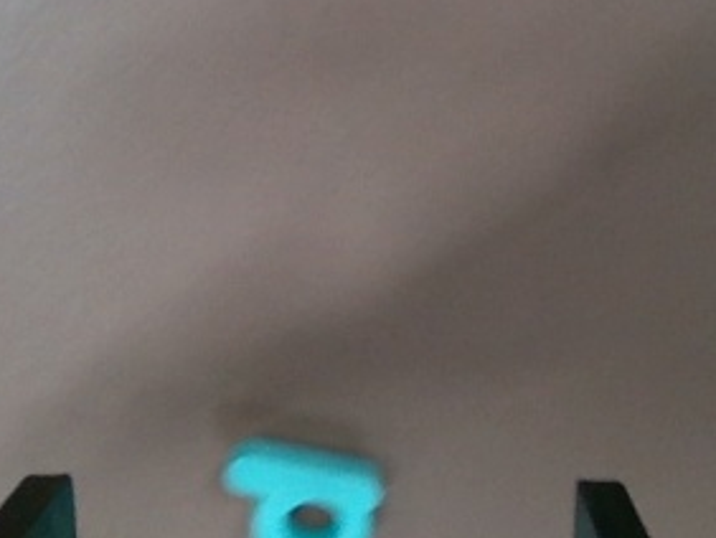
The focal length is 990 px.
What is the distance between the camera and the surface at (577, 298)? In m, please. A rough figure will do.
0.21m or so.
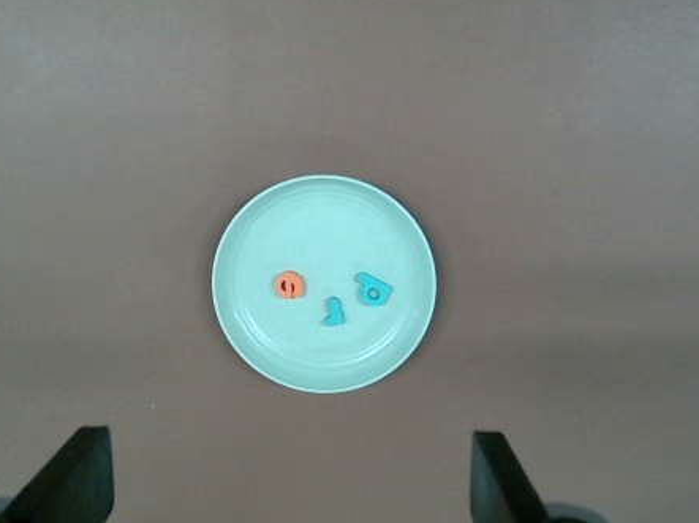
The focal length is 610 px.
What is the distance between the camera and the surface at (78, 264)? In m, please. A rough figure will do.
0.57m or so.
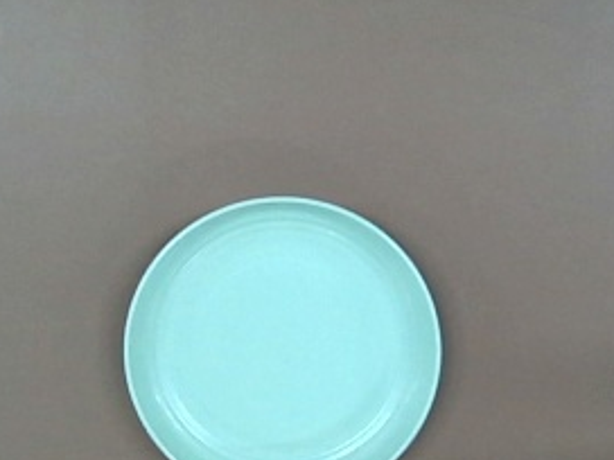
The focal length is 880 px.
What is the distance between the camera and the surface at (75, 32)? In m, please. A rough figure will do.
0.55m or so.
